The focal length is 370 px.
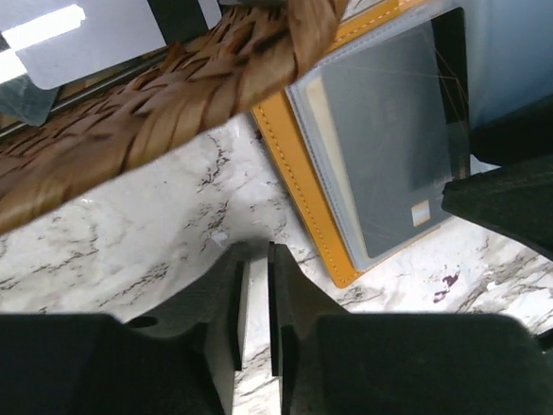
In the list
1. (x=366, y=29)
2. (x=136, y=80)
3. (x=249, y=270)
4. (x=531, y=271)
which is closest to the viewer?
(x=136, y=80)

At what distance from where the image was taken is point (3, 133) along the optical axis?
10.5 cm

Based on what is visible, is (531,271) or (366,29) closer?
(366,29)

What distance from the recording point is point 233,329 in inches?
4.17

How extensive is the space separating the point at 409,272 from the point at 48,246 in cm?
16.2

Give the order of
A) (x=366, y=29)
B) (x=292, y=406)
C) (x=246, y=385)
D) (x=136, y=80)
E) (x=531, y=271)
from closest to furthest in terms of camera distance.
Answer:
1. (x=292, y=406)
2. (x=136, y=80)
3. (x=366, y=29)
4. (x=246, y=385)
5. (x=531, y=271)

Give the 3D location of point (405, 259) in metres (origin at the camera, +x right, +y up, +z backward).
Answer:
(0.064, -0.026, -0.184)

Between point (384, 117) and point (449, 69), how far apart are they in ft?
0.092

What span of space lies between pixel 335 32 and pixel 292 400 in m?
0.055

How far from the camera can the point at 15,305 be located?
13.6 cm

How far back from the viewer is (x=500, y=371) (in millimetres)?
30

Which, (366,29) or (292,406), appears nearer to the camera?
(292,406)

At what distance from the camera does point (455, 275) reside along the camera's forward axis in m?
0.202

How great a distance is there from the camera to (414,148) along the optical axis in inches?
5.55

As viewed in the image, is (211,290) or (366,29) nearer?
(211,290)

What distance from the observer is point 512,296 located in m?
0.228

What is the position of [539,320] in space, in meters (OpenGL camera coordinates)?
(0.180, -0.078, -0.251)

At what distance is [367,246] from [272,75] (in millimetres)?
125

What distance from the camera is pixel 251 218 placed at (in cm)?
14.8

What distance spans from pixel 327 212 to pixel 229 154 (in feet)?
0.147

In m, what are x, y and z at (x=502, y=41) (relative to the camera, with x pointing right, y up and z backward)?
(0.080, 0.059, -0.129)

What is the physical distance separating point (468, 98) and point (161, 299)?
0.144m

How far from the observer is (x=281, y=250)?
132mm
